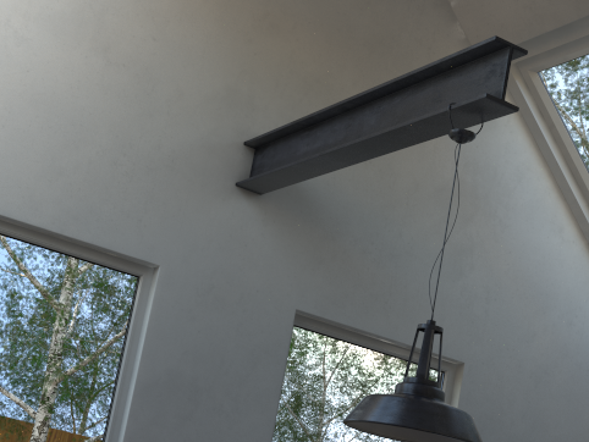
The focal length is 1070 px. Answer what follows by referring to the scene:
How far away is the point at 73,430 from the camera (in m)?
4.29

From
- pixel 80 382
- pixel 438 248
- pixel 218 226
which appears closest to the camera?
pixel 80 382

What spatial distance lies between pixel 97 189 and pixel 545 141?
2.47 m

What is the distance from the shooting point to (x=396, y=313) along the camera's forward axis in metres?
5.14

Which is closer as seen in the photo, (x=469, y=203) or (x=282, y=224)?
(x=282, y=224)

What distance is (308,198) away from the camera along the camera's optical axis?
16.3 feet

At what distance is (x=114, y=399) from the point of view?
438cm

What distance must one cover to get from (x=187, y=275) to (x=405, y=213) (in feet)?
3.99

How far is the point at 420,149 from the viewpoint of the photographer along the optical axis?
5.36m

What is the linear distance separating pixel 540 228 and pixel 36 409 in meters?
2.82

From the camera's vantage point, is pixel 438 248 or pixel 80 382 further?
pixel 438 248

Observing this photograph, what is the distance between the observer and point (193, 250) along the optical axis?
4.61 meters

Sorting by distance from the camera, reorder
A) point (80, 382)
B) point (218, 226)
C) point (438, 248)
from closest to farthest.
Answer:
point (80, 382) < point (218, 226) < point (438, 248)

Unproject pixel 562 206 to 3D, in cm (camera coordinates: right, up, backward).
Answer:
(136, 6, -581)

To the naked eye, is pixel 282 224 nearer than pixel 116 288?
No

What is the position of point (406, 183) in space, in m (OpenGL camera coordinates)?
(0.53, 0.17, -5.28)

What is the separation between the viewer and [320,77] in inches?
201

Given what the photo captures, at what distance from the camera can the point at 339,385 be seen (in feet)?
16.4

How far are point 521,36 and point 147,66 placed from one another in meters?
1.87

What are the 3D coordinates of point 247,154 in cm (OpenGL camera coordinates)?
(-21, 29, -483)

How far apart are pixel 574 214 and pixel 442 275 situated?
94cm

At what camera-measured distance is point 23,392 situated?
13.8 feet

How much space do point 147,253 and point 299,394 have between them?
39.2 inches
